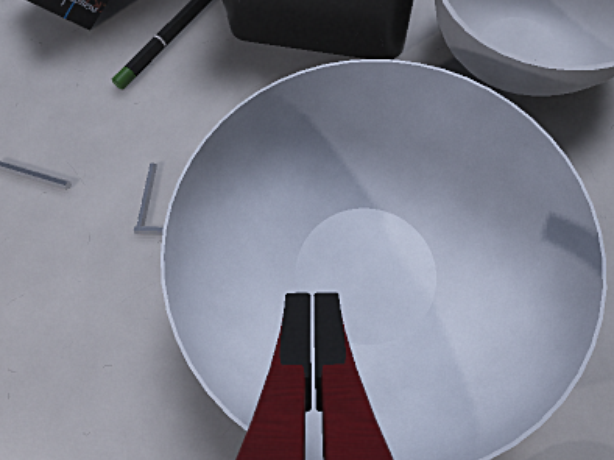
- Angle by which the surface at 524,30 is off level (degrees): 0
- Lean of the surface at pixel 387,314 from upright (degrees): 90
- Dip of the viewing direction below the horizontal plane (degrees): 69
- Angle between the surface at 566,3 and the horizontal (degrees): 42
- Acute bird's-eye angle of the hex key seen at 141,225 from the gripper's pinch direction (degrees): 86
